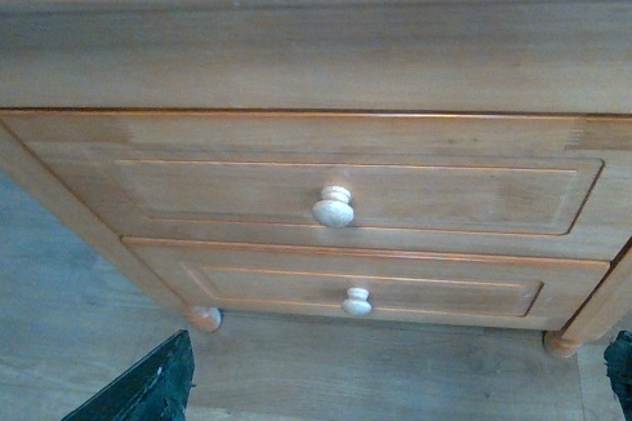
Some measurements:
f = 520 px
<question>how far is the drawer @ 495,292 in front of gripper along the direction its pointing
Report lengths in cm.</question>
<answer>Approximately 25.0 cm.</answer>
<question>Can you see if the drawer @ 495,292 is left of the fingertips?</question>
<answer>No.</answer>
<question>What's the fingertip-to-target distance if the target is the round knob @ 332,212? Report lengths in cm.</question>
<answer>Approximately 20.4 cm.</answer>
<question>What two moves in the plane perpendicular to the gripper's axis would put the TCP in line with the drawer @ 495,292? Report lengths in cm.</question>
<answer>10.7 cm right; 17.6 cm down.</answer>
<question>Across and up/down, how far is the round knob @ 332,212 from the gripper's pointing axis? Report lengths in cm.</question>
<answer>1.8 cm left; 7.3 cm down.</answer>
